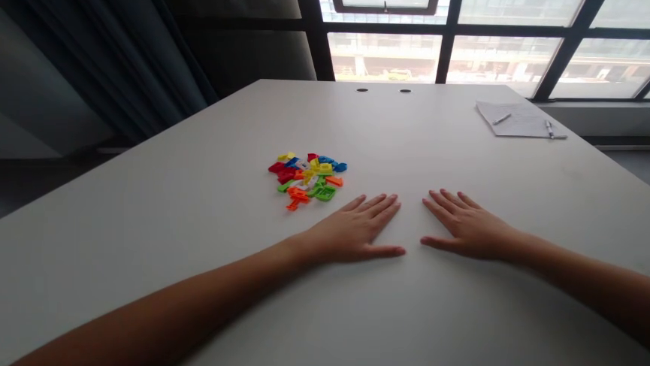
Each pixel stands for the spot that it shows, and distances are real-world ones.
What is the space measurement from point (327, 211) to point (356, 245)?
12.4 cm

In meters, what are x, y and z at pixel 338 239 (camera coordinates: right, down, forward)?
(0.025, 0.106, 0.371)

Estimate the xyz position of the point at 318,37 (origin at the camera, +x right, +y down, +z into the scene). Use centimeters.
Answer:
(-6.1, -121.3, 137.5)

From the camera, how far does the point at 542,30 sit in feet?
3.187

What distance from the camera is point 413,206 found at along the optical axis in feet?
1.432

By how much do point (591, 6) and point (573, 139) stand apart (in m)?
1.414

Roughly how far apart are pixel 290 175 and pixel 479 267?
0.413 m

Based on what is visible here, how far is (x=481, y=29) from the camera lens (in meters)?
1.078

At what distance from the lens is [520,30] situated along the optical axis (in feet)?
3.376

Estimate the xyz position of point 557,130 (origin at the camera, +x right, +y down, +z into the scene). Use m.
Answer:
(0.688, -0.193, 0.517)

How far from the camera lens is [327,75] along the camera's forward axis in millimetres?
1585

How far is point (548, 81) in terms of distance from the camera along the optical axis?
1.162 m

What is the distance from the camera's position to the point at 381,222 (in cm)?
40.4

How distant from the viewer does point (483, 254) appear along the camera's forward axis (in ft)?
1.023

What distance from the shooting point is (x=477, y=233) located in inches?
12.79

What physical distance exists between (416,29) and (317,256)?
1665 mm

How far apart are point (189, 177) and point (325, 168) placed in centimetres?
52.0

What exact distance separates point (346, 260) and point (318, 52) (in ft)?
5.544
